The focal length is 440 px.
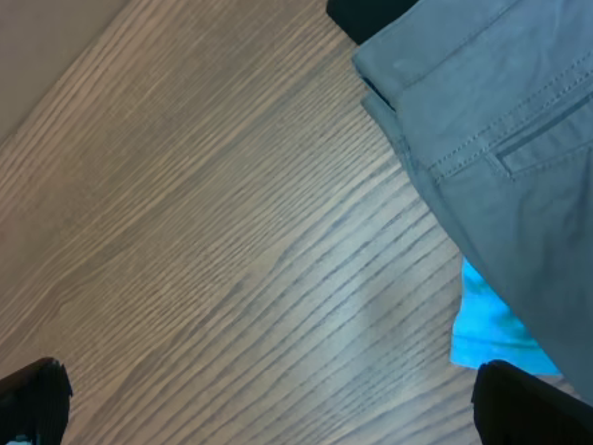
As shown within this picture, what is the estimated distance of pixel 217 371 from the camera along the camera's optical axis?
0.31 meters

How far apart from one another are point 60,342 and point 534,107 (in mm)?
389

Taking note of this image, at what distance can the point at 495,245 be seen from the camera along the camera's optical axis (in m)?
0.24

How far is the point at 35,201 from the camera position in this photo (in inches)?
15.14

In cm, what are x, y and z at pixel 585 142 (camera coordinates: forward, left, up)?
(22.7, -14.6, 4.0)

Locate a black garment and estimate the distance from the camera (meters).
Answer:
[375,4], 0.285 meters

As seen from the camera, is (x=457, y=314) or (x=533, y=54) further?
(x=457, y=314)

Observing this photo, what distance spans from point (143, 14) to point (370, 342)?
0.32m

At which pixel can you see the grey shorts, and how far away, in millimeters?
(569,160), 229 millimeters

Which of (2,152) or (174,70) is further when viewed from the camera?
(2,152)

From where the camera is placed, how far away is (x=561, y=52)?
23.2cm

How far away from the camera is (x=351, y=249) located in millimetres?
290

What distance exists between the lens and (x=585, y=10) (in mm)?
230

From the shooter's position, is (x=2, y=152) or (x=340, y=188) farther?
(x=2, y=152)

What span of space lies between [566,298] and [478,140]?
0.09 meters

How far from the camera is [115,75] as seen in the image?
367 millimetres

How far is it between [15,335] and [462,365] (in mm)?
374

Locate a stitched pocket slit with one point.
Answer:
(556, 133)

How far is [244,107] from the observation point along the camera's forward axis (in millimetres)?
324

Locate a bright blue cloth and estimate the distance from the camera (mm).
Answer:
[489,334], 254 mm

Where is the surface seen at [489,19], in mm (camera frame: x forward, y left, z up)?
(245, -106, 112)
